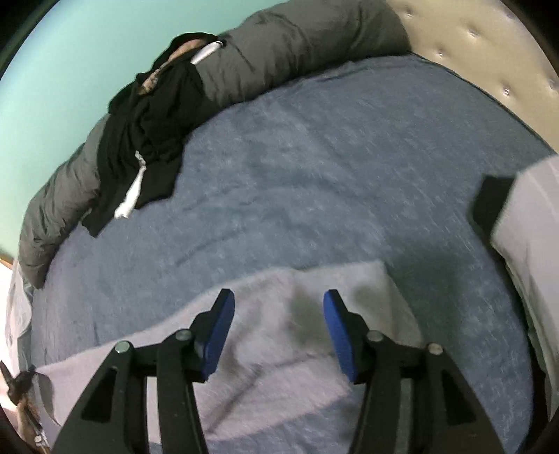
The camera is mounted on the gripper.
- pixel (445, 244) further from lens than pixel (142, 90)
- No
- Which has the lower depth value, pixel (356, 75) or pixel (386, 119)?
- Pixel (386, 119)
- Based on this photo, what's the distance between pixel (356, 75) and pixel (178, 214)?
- 47 centimetres
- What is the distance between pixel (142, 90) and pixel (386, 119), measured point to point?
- 57 centimetres
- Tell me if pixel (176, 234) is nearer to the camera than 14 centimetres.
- No
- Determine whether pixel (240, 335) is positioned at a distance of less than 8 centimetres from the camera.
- No
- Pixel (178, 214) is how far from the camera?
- 33 centimetres
